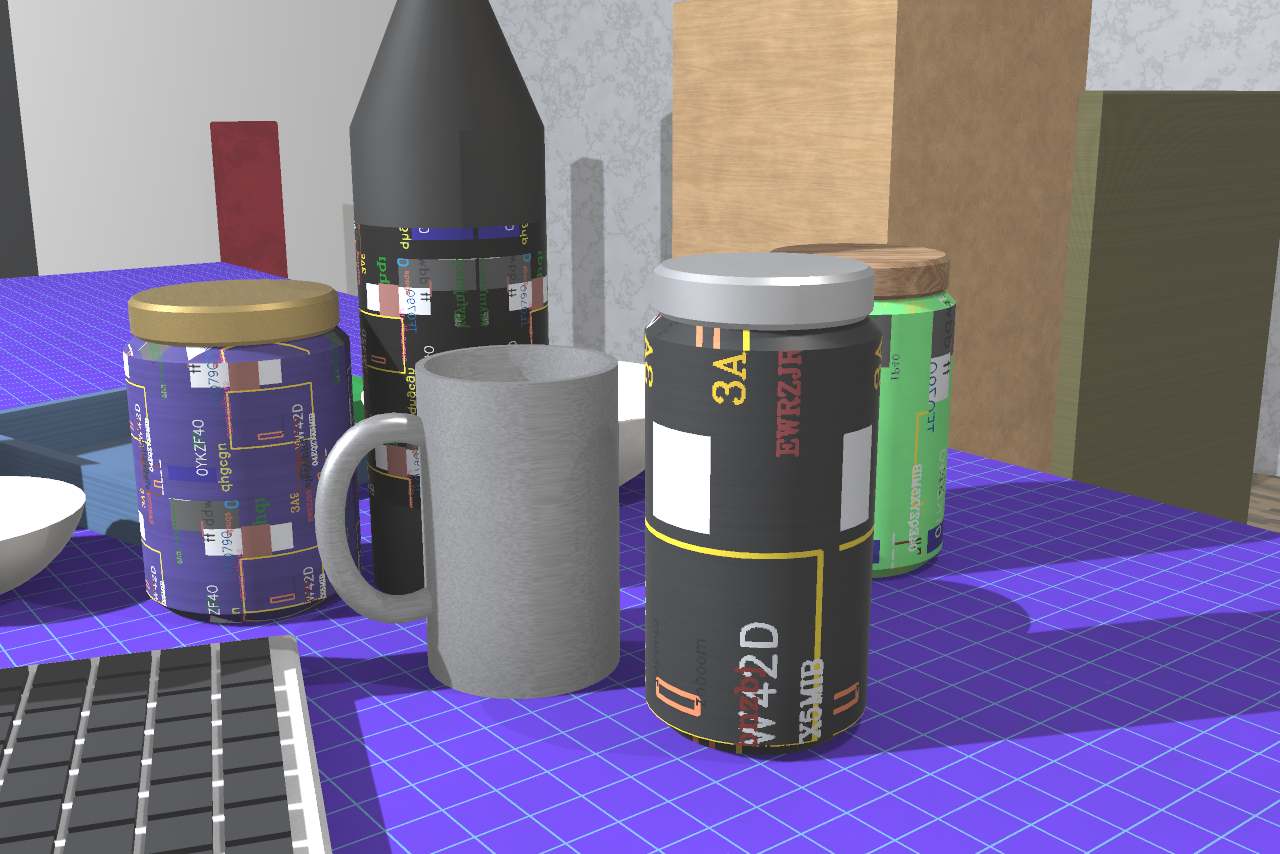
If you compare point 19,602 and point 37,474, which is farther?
point 37,474

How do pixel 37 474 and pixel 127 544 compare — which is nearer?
pixel 127 544

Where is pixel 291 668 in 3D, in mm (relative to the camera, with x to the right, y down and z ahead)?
(-115, 80, 436)

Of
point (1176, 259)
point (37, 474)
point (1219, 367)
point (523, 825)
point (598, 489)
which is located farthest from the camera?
point (1219, 367)

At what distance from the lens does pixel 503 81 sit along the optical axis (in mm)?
496

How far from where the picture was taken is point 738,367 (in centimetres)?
37.2

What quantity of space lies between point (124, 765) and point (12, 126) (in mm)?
1525

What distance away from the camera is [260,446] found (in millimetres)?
490

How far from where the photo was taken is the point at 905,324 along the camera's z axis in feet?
1.723

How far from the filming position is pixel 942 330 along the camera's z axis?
1.764 feet

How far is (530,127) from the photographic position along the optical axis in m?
0.502

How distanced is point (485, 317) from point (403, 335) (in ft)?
0.106

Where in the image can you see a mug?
[501, 518]

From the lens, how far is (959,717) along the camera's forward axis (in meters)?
0.431

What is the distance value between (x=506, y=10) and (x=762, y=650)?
405.6cm

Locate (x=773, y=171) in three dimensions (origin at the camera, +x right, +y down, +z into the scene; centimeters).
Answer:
(22.4, -42.9, 220.7)

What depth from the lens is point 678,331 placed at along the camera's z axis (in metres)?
0.384

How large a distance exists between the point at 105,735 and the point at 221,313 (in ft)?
0.531
